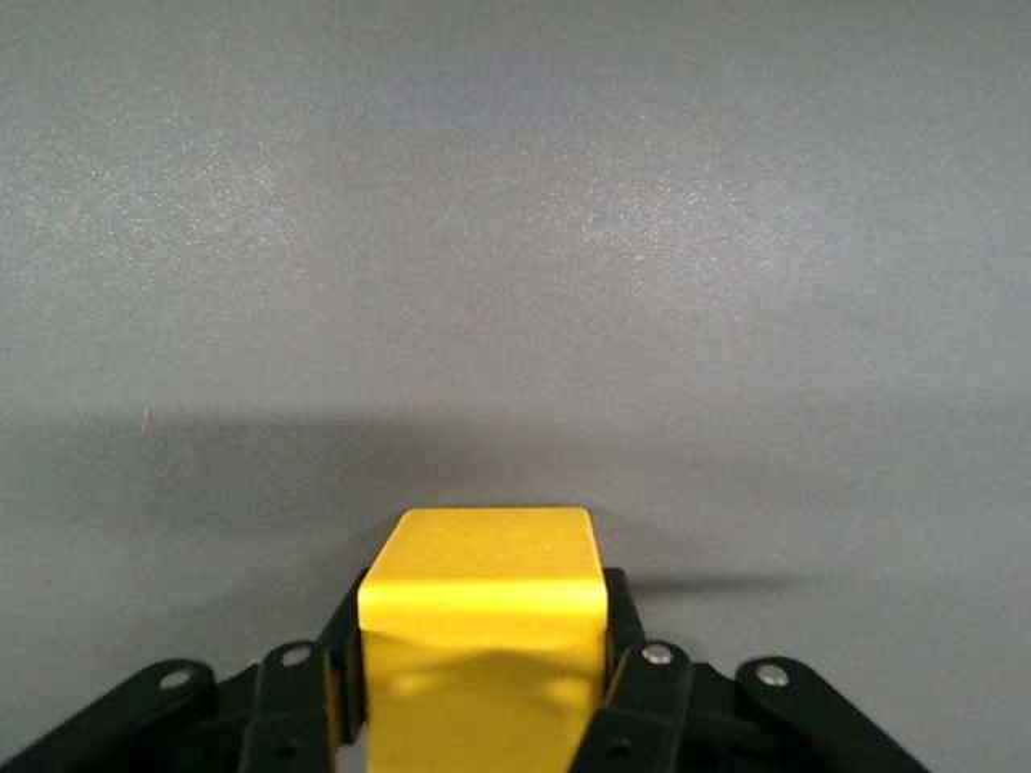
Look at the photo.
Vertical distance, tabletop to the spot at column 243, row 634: 0mm
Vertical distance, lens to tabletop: 168mm
